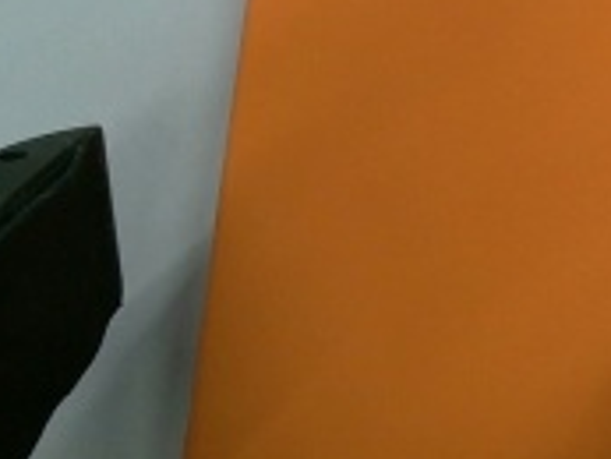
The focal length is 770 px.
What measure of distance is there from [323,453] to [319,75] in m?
0.050

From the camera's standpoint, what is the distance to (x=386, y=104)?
0.104m

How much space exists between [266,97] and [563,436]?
5.8 cm

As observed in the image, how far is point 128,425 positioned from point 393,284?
40 mm

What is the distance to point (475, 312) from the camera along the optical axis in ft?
0.311

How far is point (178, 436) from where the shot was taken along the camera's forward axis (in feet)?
0.348

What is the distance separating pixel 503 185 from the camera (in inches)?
3.92

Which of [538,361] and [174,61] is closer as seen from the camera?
[538,361]

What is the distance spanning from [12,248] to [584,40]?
0.259ft

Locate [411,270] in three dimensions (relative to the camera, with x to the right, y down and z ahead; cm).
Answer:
(1.4, 0.5, 9.7)

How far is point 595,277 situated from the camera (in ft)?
0.311

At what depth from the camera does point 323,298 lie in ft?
0.319

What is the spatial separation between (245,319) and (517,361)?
0.034 meters

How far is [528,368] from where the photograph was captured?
0.302ft

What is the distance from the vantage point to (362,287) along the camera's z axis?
0.319 feet

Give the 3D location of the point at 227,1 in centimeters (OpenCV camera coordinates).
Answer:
(-1.2, -3.7, 12.5)

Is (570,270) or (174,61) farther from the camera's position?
(174,61)

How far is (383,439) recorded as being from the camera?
3.60 inches

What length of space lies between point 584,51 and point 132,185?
0.226 ft

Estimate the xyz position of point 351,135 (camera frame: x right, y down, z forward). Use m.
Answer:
(0.006, -0.013, 0.104)
